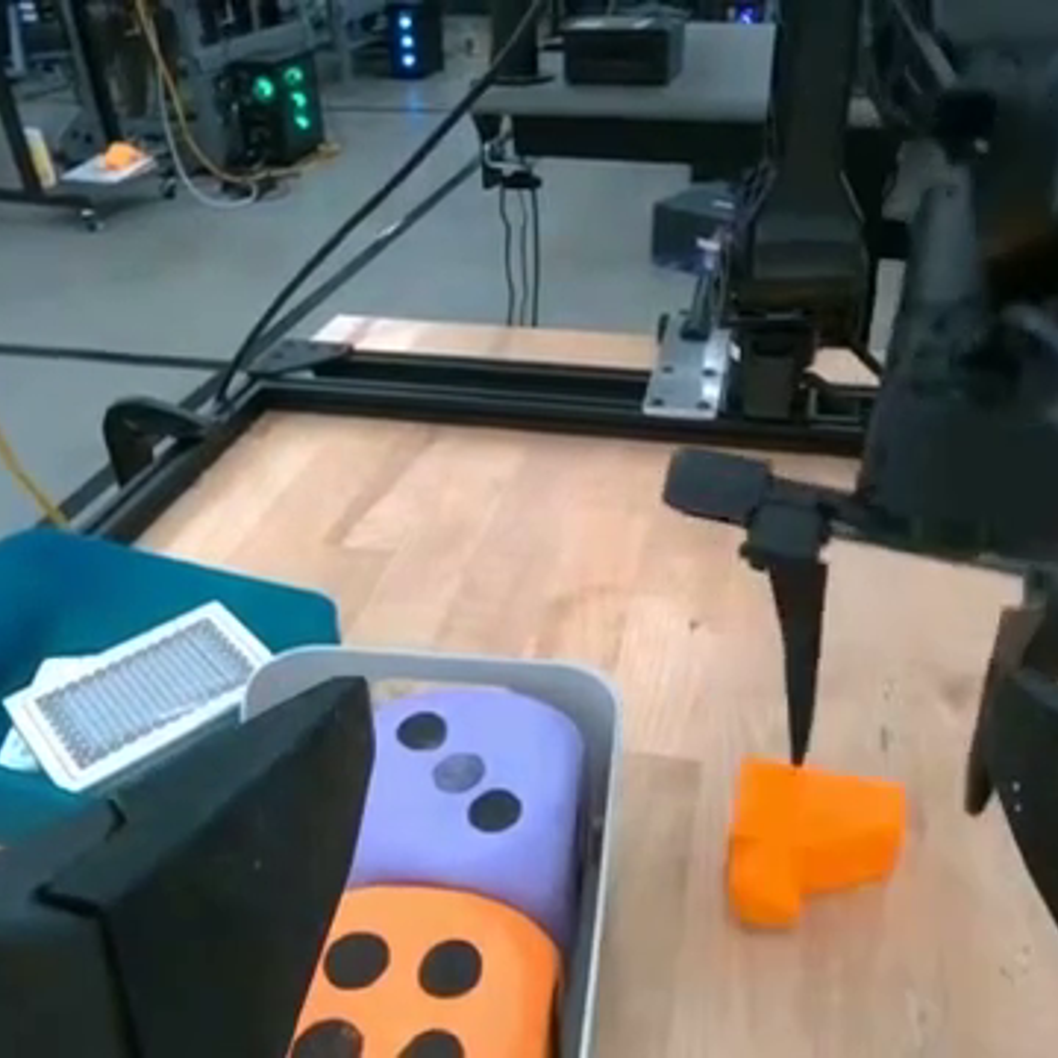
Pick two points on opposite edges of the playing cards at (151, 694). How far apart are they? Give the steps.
True size ≈ 10.8 cm
Opposite edges: (0, 749), (268, 652)
Size in pixels = √((268 − 0)² + (749 − 652)²) = 285 px
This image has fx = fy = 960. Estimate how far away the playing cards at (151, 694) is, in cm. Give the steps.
Distance = focal length × true size ÷ size in pixels = 960 × 10.8 ÷ 285 = 36.4 cm
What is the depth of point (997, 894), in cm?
36.3
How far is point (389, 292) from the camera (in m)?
3.304
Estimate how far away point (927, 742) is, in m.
0.428
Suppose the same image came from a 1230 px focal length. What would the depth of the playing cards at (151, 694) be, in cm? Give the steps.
Distance = focal length × true size ÷ size in pixels = 1230 × 10.8 ÷ 285 = 46.6 cm
